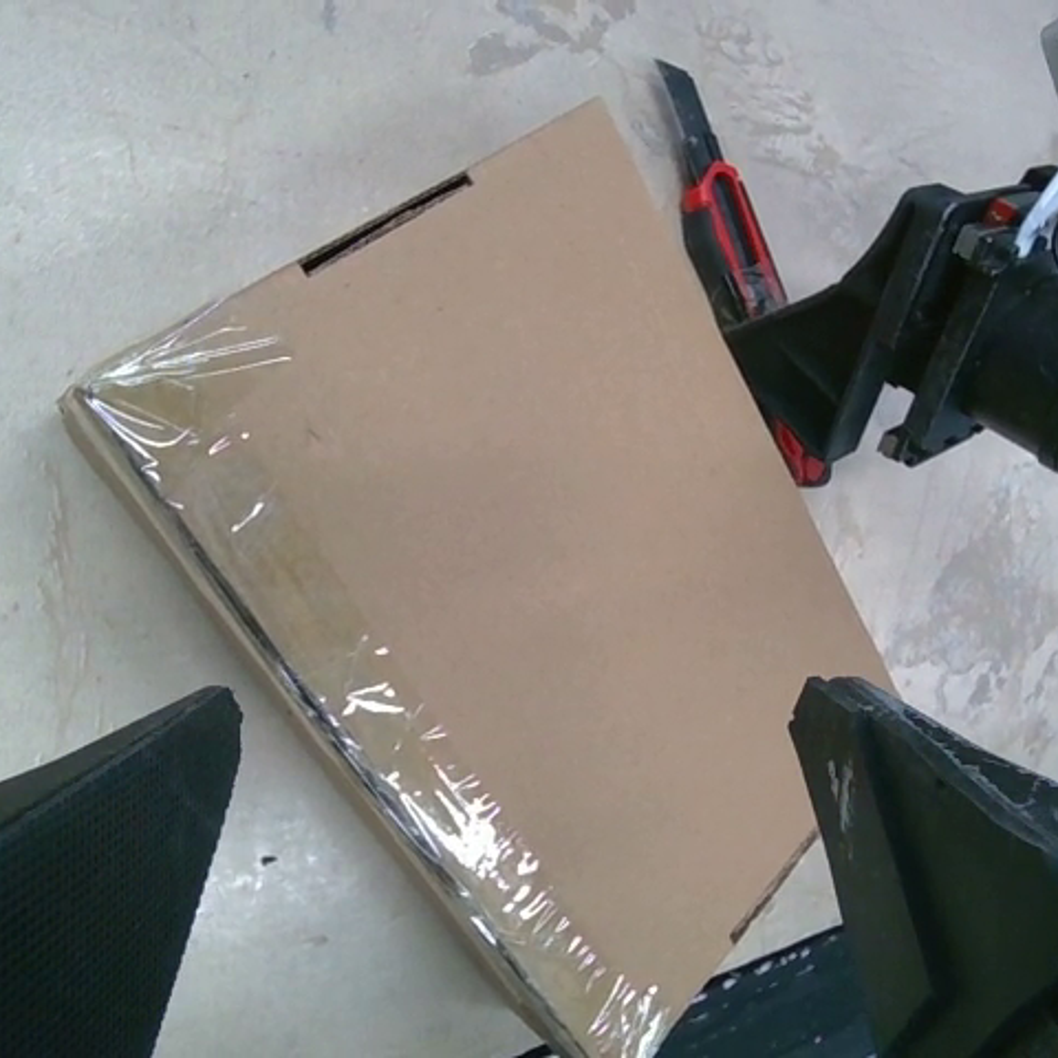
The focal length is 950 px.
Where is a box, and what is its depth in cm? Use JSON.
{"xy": [437, 457], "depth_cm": 26.4}
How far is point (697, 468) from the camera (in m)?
0.317
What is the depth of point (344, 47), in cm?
31.7
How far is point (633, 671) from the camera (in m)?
0.300
